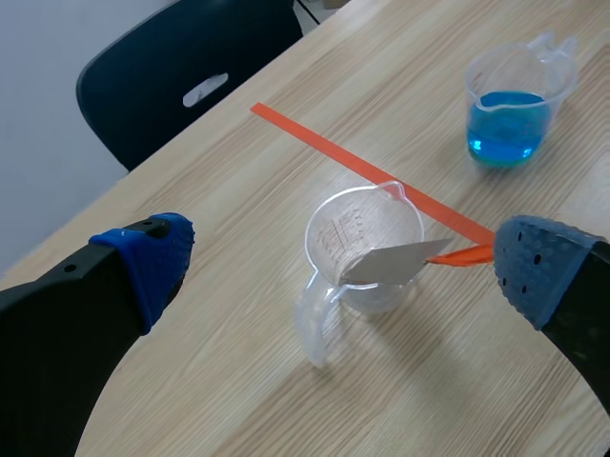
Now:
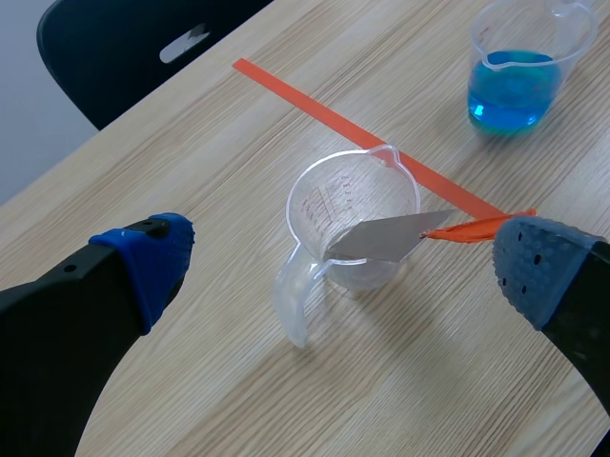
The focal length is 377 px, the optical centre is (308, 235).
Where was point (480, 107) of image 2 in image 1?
[478, 142]
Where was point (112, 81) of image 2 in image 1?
[140, 125]
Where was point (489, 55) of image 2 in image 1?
[482, 98]
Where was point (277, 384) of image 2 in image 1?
[299, 402]
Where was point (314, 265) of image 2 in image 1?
[330, 290]
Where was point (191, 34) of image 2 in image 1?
[211, 81]
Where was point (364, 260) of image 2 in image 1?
[376, 284]
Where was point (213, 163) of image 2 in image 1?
[234, 198]
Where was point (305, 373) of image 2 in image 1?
[324, 392]
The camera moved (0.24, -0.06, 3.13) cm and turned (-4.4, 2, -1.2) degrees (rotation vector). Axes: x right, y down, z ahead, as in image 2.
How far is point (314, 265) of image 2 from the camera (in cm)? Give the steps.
Match in image 1: (330, 290)
Lens distortion: small
Without the rotation = (330, 290) rotated by (4.4, -2, 1.2) degrees = (316, 261)
Parallax in y = 261 - 265 = -4 px, too small to triangulate
Depth ~ 25.6 cm
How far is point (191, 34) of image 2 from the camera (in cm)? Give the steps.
Match in image 1: (211, 81)
Lens distortion: small
Without the rotation = (211, 81) rotated by (4.4, -2, 1.2) degrees = (197, 42)
Parallax in y = 42 - 34 = 8 px, too small to triangulate
Depth ~ 70.8 cm
